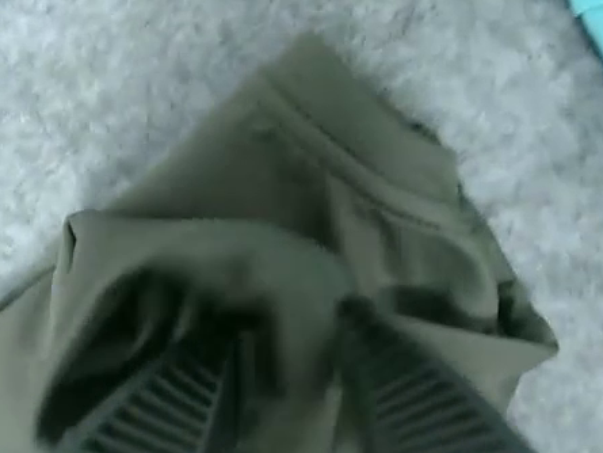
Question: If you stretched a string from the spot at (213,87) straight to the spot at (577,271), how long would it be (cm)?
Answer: 11.4

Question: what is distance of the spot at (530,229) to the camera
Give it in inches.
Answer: 6.8

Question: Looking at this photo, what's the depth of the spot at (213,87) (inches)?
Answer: 6.5

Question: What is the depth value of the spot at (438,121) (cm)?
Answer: 16.6

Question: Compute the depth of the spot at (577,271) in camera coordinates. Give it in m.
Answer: 0.175

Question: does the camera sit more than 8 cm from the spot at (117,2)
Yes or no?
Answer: Yes

